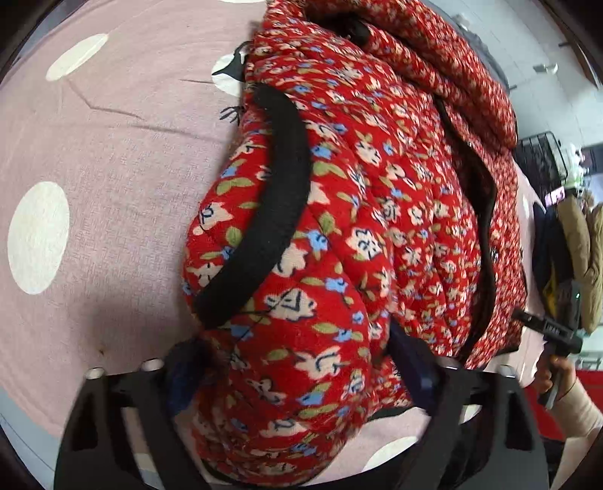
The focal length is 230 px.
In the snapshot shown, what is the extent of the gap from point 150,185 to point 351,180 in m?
0.103

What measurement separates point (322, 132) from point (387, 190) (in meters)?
0.042

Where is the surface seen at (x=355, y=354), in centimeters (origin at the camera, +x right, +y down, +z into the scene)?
(1.9, 3.5, 7.5)

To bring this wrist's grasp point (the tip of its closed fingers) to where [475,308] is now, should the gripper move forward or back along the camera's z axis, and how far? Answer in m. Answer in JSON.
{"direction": "forward", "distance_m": 0.038}

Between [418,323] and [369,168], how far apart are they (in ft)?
0.344

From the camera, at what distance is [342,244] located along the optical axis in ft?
0.258

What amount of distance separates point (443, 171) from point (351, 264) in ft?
0.405

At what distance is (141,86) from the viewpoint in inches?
3.87

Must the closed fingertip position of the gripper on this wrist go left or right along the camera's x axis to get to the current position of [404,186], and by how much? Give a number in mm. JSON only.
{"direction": "right", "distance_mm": 52}

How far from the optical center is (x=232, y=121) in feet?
0.403

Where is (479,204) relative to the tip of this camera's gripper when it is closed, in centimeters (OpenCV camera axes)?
(17.4, -8.3, 4.2)

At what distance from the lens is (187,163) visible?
111 mm

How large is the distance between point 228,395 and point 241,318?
0.035 metres

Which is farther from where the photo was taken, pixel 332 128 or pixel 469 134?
pixel 469 134

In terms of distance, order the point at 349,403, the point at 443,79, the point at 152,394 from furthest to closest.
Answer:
the point at 443,79, the point at 349,403, the point at 152,394

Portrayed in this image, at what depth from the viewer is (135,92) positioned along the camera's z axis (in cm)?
9.7

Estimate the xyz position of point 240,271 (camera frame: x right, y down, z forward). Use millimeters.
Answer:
(-18, 5, 69)

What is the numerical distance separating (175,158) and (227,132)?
0.115ft

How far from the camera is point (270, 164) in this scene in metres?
0.077

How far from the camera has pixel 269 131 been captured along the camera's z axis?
84 mm

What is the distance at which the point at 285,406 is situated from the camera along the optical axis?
6.5 cm

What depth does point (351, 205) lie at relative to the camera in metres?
0.080

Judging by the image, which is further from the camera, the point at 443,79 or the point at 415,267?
the point at 443,79

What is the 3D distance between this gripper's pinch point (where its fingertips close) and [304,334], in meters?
0.063

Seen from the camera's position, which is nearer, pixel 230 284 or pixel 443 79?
pixel 230 284

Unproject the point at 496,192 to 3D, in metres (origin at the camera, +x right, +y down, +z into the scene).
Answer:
(0.185, -0.058, 0.156)

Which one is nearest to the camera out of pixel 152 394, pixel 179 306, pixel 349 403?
pixel 152 394
